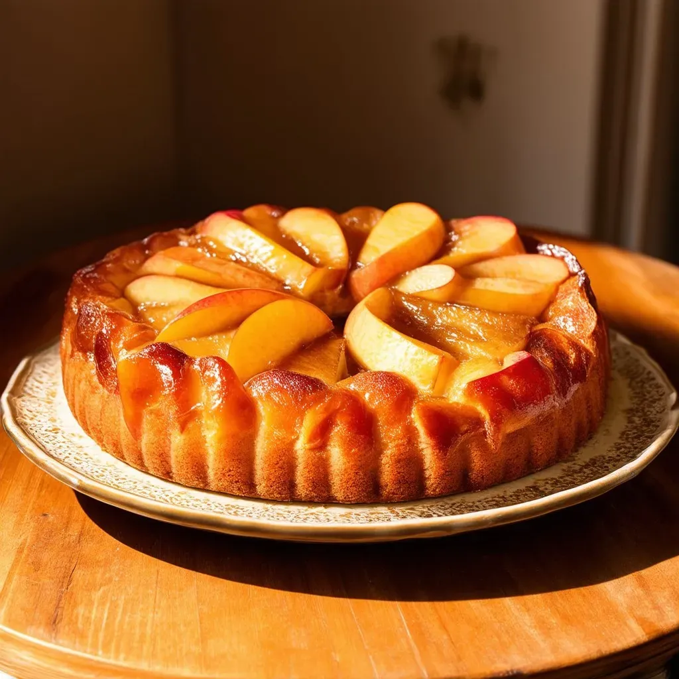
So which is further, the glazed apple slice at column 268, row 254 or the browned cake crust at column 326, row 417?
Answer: That's the glazed apple slice.
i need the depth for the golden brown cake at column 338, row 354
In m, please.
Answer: 0.622 meters.
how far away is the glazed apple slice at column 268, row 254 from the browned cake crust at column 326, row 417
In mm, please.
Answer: I get 147 millimeters.
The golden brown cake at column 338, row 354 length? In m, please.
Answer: 0.235 meters, roughly.
